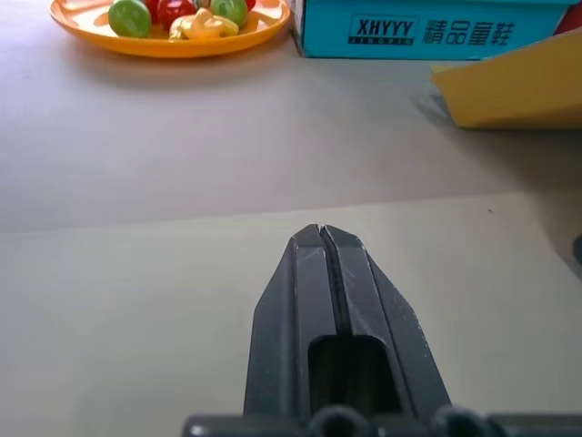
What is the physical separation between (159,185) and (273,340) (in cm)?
14.3

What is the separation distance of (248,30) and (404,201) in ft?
0.804

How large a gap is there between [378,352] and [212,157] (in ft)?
0.540

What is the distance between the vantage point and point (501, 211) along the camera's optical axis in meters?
0.183

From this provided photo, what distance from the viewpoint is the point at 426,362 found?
60 millimetres

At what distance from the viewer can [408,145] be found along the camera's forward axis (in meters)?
0.225

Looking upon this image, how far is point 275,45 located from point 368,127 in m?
0.147

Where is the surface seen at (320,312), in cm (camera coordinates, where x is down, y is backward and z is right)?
(1.6, -6.3, 0.5)

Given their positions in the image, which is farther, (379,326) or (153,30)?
(153,30)

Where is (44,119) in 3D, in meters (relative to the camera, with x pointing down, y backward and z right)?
(-0.062, -0.219, -0.153)

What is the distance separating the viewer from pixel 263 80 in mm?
278

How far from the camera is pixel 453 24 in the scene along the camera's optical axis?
0.981 feet

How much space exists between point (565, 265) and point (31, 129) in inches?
11.56

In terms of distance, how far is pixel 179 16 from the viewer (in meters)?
0.305

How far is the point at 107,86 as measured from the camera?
25.4cm

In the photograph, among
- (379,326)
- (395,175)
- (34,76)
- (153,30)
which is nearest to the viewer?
(379,326)

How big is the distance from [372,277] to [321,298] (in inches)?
0.51

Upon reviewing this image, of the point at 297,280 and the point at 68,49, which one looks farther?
the point at 68,49

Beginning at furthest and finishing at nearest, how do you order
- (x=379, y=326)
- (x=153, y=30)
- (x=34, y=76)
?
(x=153, y=30) → (x=34, y=76) → (x=379, y=326)

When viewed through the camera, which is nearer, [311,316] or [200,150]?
[311,316]

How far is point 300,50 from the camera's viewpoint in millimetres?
312

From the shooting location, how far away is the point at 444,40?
30.8cm

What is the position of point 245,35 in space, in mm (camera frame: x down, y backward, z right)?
(-147, -284, -36)
